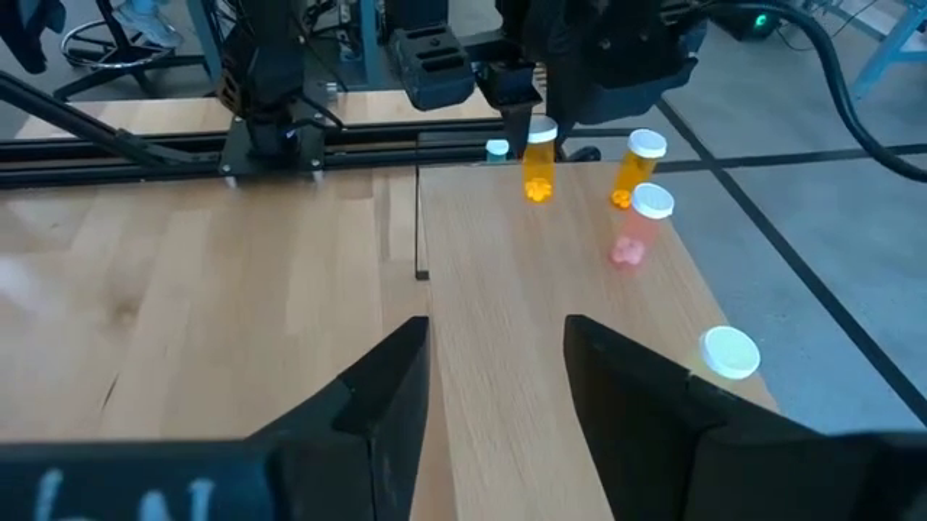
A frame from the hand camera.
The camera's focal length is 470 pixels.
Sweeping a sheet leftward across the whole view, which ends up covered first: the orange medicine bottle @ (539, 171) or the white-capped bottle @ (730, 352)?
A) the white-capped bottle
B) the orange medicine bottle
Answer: A
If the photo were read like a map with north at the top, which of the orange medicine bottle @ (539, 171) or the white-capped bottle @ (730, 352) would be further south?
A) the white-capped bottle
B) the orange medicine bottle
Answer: A
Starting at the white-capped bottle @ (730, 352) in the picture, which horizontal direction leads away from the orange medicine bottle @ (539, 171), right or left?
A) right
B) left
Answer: A
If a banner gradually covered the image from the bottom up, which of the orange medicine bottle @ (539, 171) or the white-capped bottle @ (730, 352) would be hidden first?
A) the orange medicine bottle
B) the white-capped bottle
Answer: B
